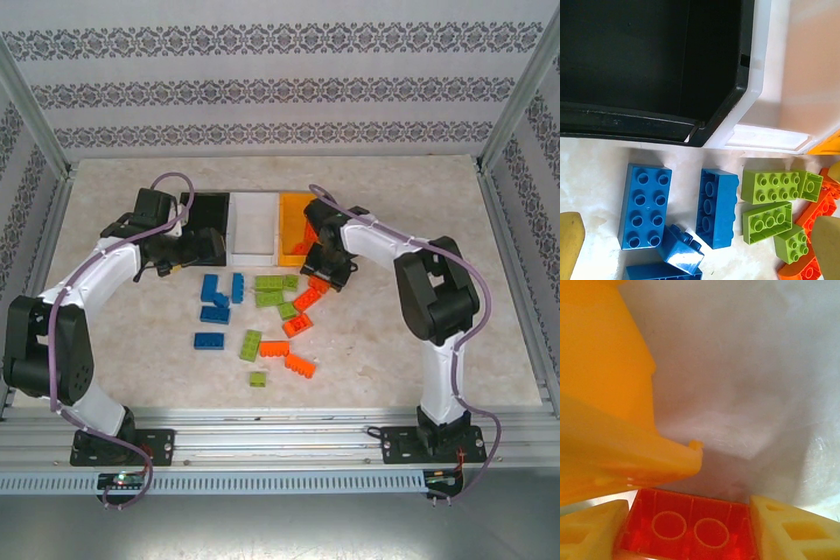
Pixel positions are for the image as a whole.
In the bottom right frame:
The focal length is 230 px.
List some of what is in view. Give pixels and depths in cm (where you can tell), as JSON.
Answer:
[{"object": "orange bin", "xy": [572, 396]}, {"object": "orange-red brick", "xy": [689, 522], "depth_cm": 8.4}]

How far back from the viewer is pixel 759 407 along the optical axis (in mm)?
81

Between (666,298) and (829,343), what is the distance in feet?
0.167

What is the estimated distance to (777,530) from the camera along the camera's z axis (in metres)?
0.066

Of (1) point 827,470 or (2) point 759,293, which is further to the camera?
(1) point 827,470

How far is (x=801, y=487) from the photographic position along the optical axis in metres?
0.093

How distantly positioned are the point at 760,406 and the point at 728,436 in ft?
0.052

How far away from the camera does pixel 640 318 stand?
0.240 feet

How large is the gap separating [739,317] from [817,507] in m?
0.080

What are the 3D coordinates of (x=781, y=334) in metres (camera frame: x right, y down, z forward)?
(0.025, -0.026, 0.071)

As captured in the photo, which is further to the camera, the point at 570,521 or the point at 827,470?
the point at 827,470

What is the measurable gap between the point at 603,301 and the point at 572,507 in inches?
3.93

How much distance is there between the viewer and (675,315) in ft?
0.236

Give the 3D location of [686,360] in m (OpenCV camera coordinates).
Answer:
(-0.005, -0.020, 0.077)

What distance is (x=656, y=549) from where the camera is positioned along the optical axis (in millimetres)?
74

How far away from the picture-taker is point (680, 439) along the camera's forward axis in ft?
0.294

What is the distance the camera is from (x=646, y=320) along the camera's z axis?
0.073 metres
